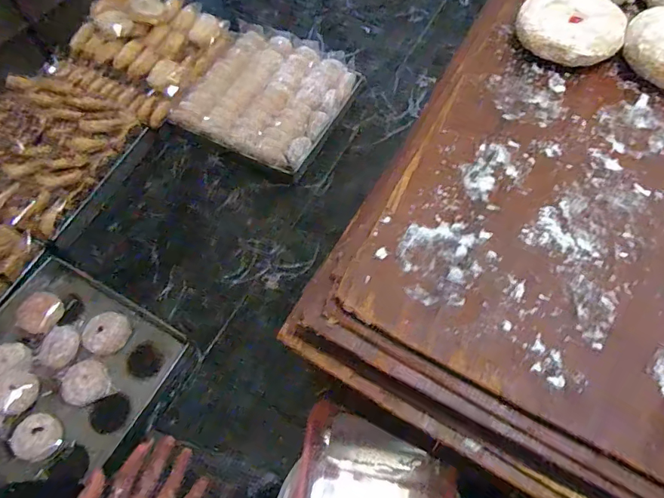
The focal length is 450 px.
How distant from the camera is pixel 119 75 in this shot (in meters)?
1.258

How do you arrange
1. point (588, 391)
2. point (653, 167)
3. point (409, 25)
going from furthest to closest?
point (409, 25) → point (653, 167) → point (588, 391)

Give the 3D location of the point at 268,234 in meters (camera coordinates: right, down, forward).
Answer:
(-0.163, -0.037, 1.151)

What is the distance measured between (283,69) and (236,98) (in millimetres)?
161

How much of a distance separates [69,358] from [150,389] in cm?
19.0

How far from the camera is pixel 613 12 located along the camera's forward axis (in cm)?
40.7

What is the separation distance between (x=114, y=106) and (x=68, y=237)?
0.375m

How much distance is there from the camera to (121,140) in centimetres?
115.8

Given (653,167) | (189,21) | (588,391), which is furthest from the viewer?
(189,21)

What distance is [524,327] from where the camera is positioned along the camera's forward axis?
299 mm

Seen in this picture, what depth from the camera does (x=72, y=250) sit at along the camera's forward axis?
1118 millimetres

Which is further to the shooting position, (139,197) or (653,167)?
(139,197)

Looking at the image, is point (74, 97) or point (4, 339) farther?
point (74, 97)

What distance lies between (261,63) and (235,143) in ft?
0.999

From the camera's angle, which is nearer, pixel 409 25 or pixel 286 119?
pixel 286 119

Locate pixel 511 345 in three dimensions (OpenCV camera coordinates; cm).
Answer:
(11.7, 6.4, 29.3)

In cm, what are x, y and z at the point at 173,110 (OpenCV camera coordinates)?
(-43.8, -38.1, 122.6)

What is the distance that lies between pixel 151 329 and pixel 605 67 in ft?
3.139

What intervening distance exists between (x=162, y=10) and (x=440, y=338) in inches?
51.96

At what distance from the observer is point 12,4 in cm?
119.9

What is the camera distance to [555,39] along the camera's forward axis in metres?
0.394

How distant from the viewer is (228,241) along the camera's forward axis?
3.635ft

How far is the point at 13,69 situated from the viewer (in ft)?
4.292
